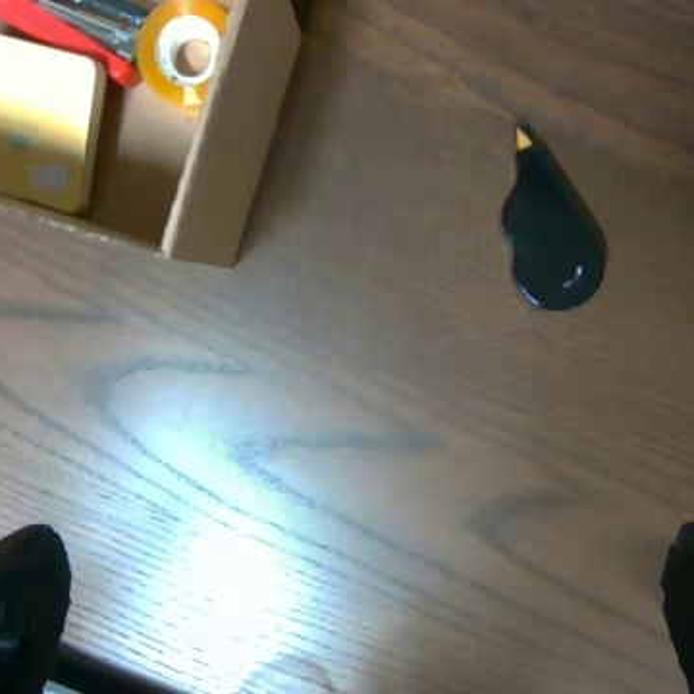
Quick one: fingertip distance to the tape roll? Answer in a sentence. The tape roll is 12.5 inches away.
